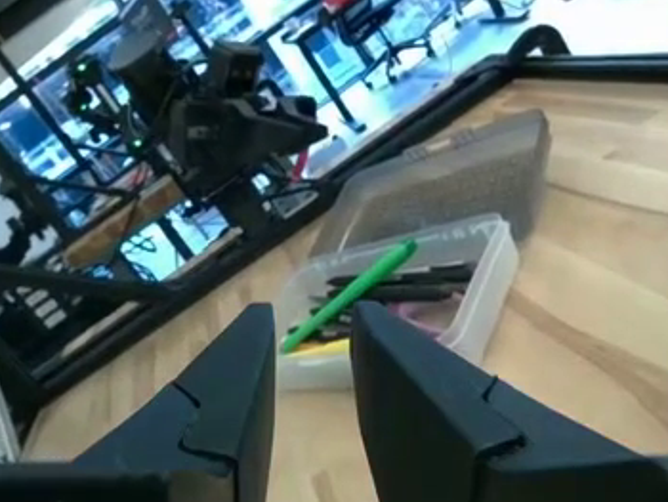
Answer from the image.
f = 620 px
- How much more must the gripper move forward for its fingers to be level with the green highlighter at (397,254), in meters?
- 0.349 m.
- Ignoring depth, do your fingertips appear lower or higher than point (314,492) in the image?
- Higher.
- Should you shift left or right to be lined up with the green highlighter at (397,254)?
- Right.
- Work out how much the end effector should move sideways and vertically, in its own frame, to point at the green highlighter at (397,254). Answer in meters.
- 0.088 m right, 0.128 m down.
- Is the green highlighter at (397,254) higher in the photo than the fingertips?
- Yes.
